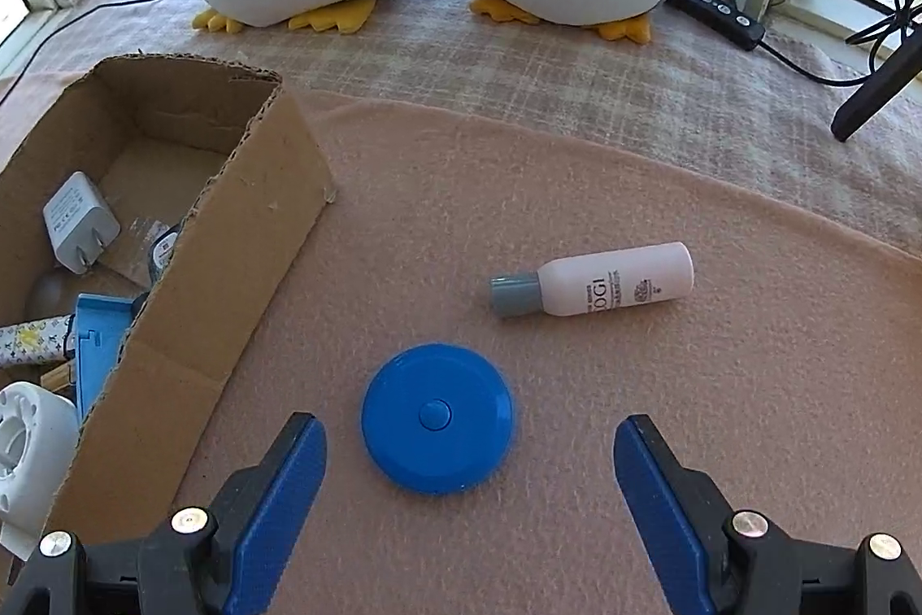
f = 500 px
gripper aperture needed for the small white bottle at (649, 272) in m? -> around 0.019 m
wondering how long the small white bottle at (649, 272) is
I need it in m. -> around 0.072 m
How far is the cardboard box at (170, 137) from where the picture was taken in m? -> around 0.236 m
